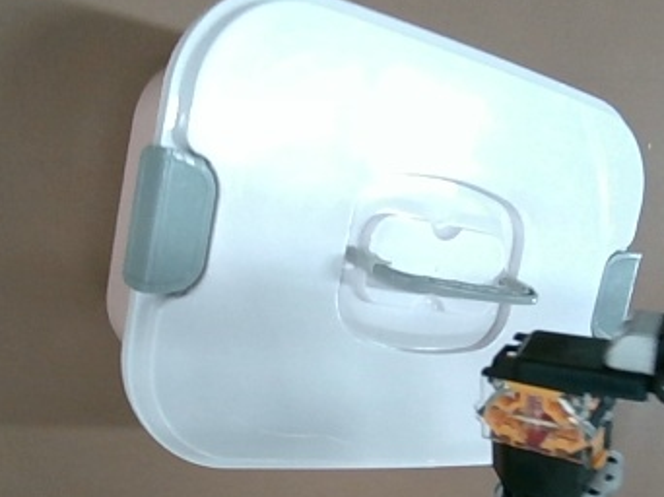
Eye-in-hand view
The segment joining the surface at x=443, y=57 and the surface at x=78, y=464 has a length of 34.0cm.
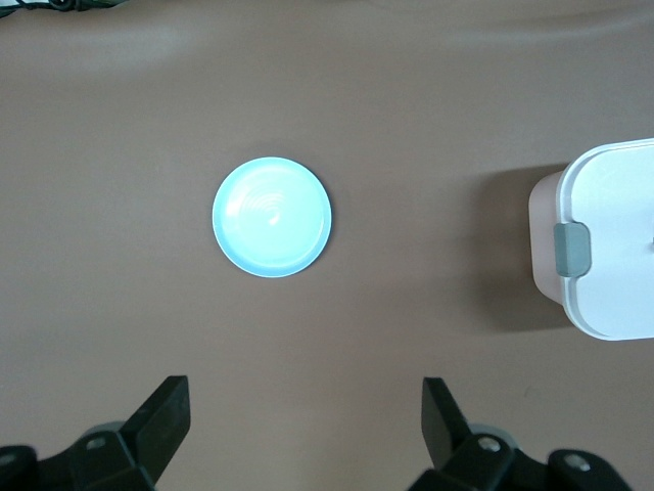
The segment joining the surface at x=305, y=428 and the surface at x=192, y=234 has a length of 36.8cm.
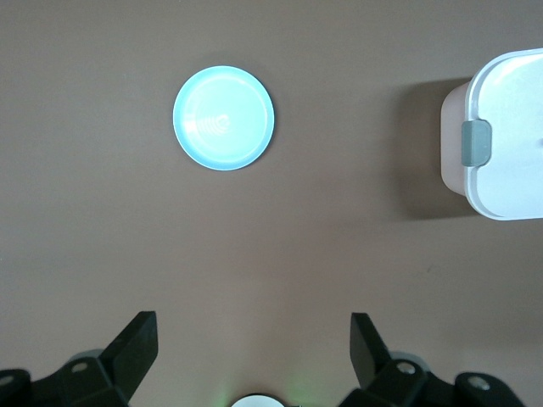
The segment joining the surface at x=165, y=43 and the surface at x=320, y=325 has a length of 62.4cm.
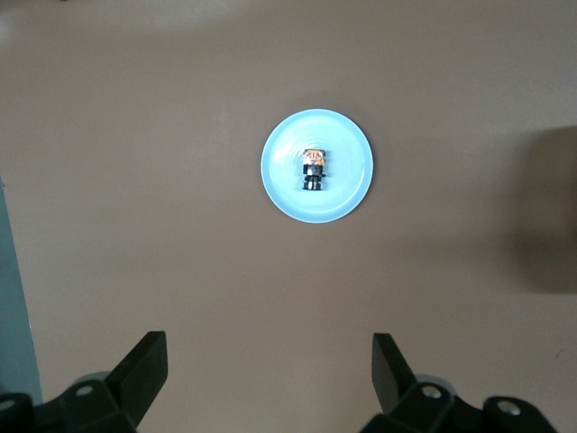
The segment joining the surface at x=462, y=147 and the surface at x=78, y=138 has a length of 69.4cm.
